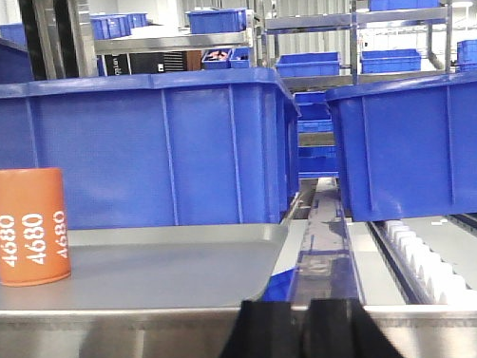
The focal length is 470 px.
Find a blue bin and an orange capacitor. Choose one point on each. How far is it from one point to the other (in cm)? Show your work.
Blue bin: at (135, 153), depth ≈ 47.1 cm
Orange capacitor: at (32, 228), depth ≈ 32.5 cm
Offset across the image ≈ 7.1 cm
Depth offset = 47.1 − 32.5 = 14.6 cm
Total distance = √(offset across the image² + depth offset²) = √(7.1² + 14.6²) = 16.2 cm
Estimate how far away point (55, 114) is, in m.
0.468
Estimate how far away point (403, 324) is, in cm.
20.4
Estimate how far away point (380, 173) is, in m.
0.593
